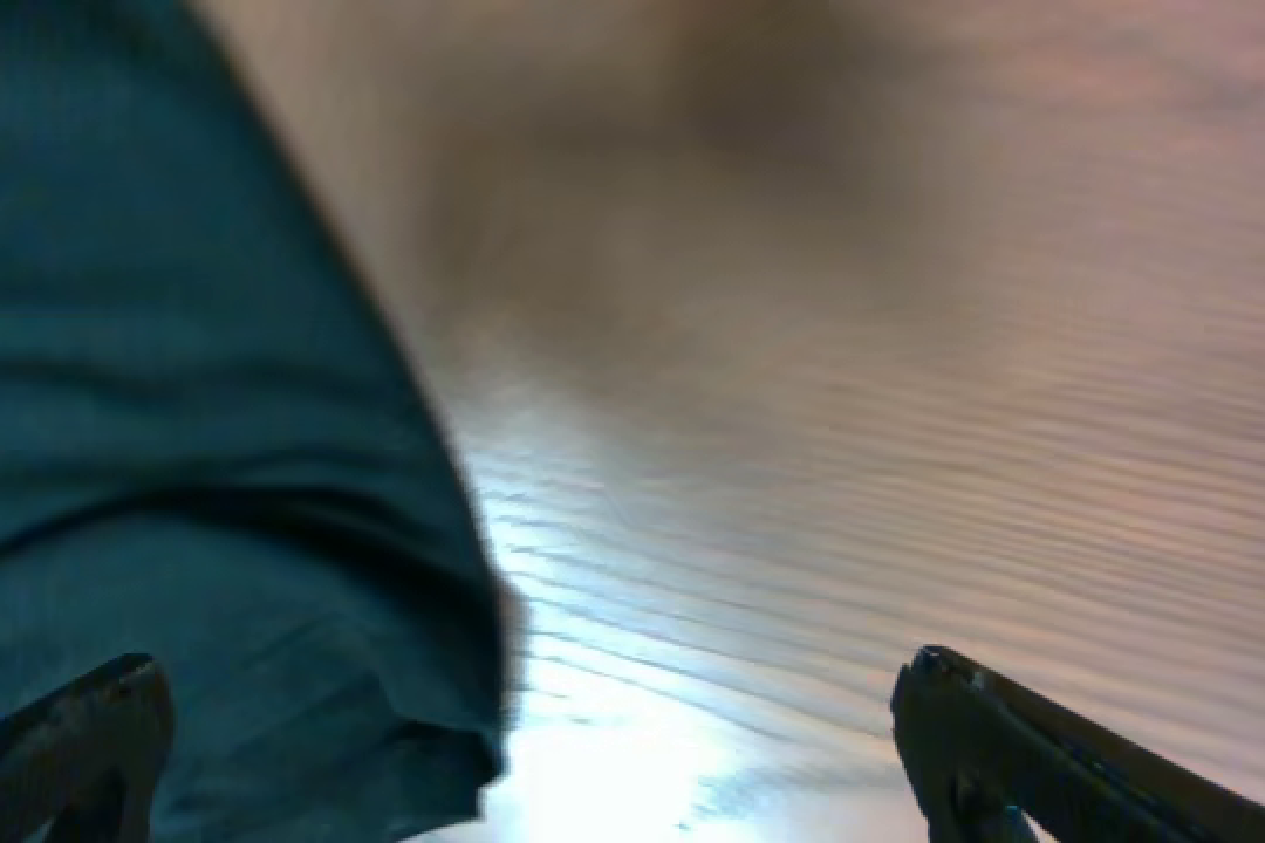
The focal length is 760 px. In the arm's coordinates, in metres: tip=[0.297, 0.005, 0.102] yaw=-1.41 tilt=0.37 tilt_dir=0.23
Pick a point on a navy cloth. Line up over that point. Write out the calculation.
Navy cloth: pixel (115, 460)
Where the gripper would land: (544, 512)
Offset right in the image ≈ -0.119 m
Offset up in the image ≈ 0.012 m
Image right, in the arm's axes = (cos(yaw), sin(yaw)) = (cos(-1.41), sin(-1.41)) = (0.160, -0.987)
Image up, in the arm's axes = (-sin(yaw), cos(yaw)) = (0.987, 0.160)
Move = offset right × image right + offset up × image up = -0.119 × (0.160, -0.987) + 0.012 × (0.987, 0.160) = (-0.007, 0.119) m
Goal = tip + move = (0.297, 0.005) + (-0.007, 0.119) = (0.290, 0.124) m
Length of the move = √((-0.007)² + 0.119²) = 0.119 m
Lined up before moving (within 0.02 m)? 0.119 ≥ 0.02, so no
